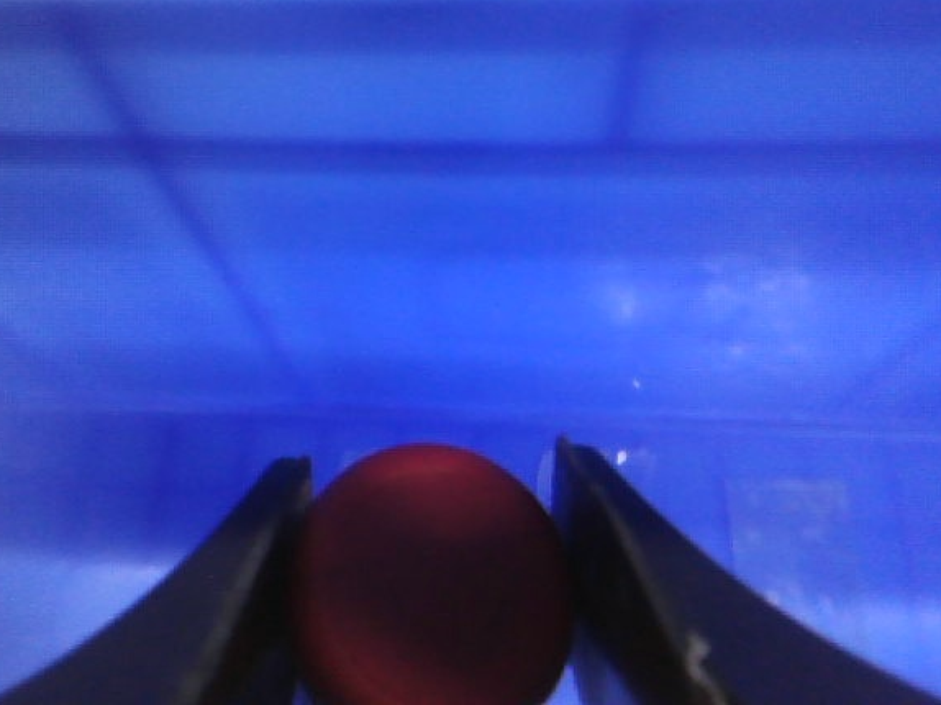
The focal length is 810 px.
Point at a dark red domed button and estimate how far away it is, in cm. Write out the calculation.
Position in the image: (431, 591)
Edge pixels: (294, 574), (568, 574)
Size in pixels = 568 - 294 = 274 px
Actual size ~ 3.3 cm
Depth = focal length * actual size / size in pixels = 810 * 3.3 / 274 = 9.8 cm
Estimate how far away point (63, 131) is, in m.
0.127
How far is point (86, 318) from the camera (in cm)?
18.7
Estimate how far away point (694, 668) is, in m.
0.065
